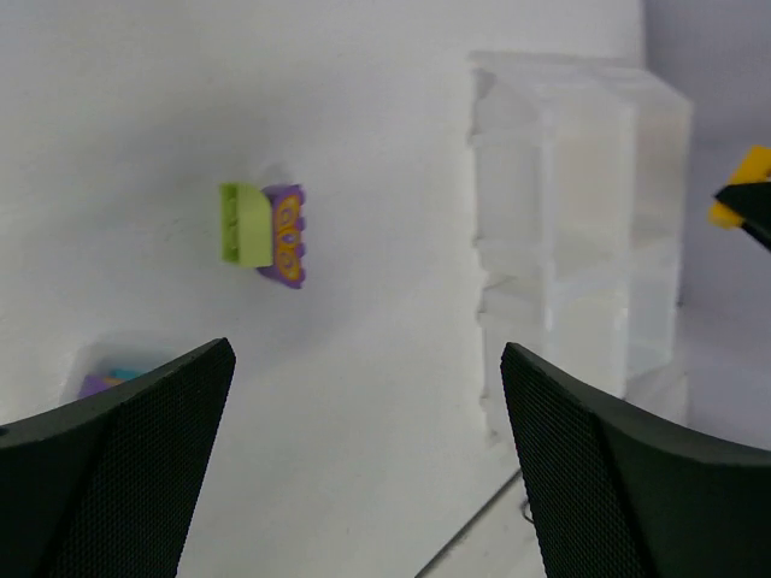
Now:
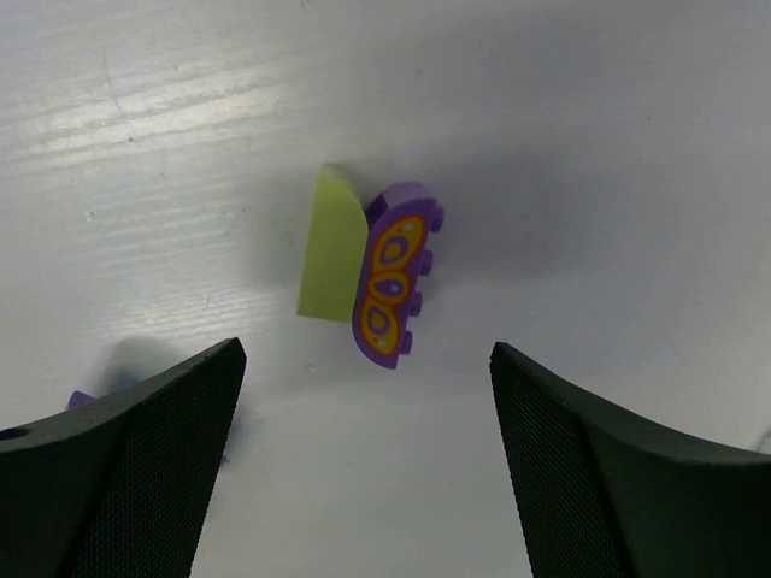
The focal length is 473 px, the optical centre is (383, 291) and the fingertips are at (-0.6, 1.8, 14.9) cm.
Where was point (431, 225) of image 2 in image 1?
[301, 201]
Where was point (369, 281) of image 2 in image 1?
[277, 236]
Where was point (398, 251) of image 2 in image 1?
[288, 216]
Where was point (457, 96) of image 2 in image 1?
[286, 133]
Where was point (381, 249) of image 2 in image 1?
[280, 217]
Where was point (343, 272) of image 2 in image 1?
[263, 234]
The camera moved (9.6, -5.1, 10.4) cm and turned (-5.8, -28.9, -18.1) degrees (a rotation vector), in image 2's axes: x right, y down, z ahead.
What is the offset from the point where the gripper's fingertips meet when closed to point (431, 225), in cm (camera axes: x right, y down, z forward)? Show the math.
Match in image 1: (301, 201)
Lens distortion: small
With the camera's turn undone = (301, 201) rotated by (5.8, 28.9, 18.1) degrees = (588, 160)
Shift in x = 588 - 431 = 157 px
Pixels from centre = 588 - 383 = 205 px
Depth = (focal length * move right - pixels from centre * move ahead) / shift = (473 * 9.6 - 205 * 10.4) / 157 = (4540.8 - 2132) / 157 = 2408.8 / 157 = 15.3 cm
Right of the camera = (x - centre x) * depth / focal length = (431 - 383) * 15.3 / 473 = 1.6 cm
Down from the camera = (y - centre y) * depth / focal length = (225 - 291) * 15.3 / 473 = -2.1 cm
Offset = (right, down, depth) - fingertips = (1.6, -2.1, 15.3) - (-0.6, 1.8, 14.9) = (2.2, -3.9, 0.4) cm
Would the fingertips close on that exact spot? no
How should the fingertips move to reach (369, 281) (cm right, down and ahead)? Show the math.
Match in image 1: (277, 236)
Lens distortion: small
With the camera's turn undone = (277, 236) rotated by (5.8, 28.9, 18.1) degrees = (549, 192)
Shift in x = 549 - 369 = 180 px
Pixels from centre = 549 - 383 = 166 px
Depth = (focal length * move right - pixels from centre * move ahead) / shift = (473 * 9.6 - 166 * 10.4) / 180 = (4540.8 - 1726.4) / 180 = 2814.4 / 180 = 15.6 cm
Right of the camera = (x - centre x) * depth / focal length = (369 - 383) * 15.6 / 473 = -0.5 cm
Down from the camera = (y - centre y) * depth / focal length = (281 - 291) * 15.6 / 473 = -0.3 cm
Offset = (right, down, depth) - fingertips = (-0.5, -0.3, 15.6) - (-0.6, 1.8, 14.9) = (0.1, -2.1, 0.7) cm
Would the fingertips close on that exact spot? no
